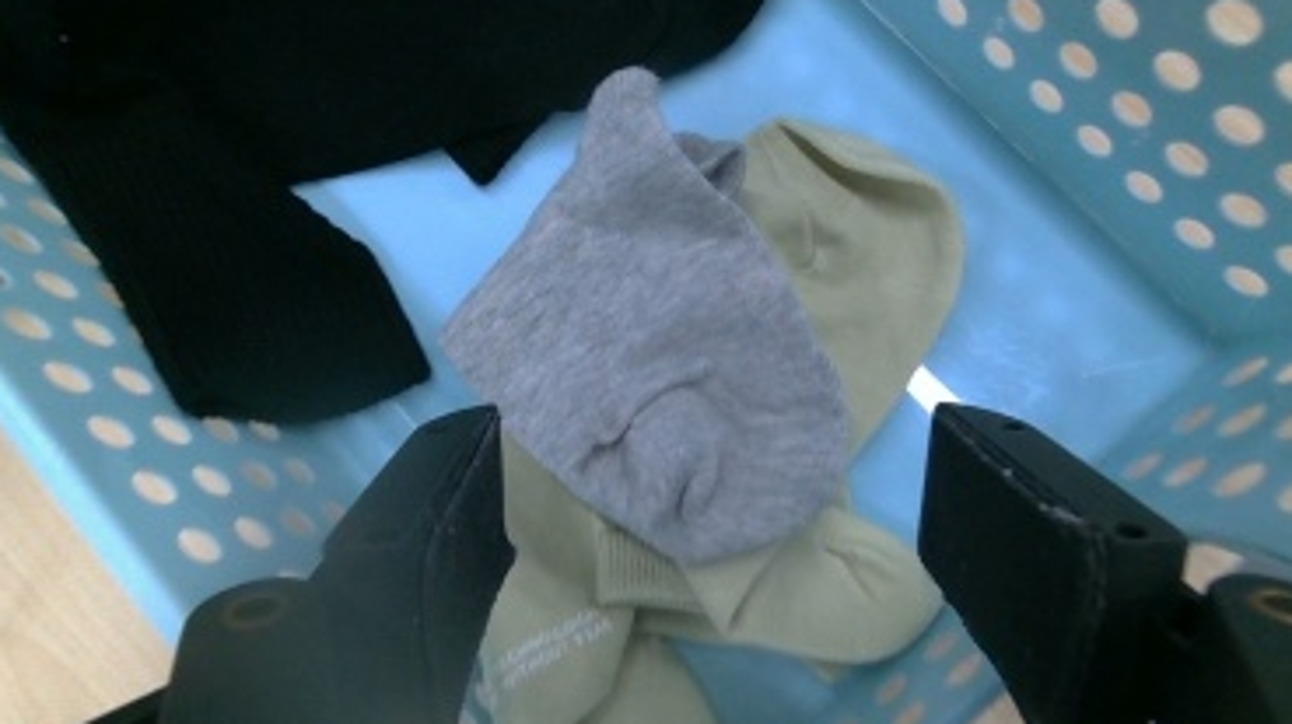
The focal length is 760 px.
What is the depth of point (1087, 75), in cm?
16.0
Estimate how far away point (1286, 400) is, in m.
0.15
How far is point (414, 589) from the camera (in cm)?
7.0
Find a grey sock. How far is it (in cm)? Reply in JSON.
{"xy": [660, 375], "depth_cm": 18.4}
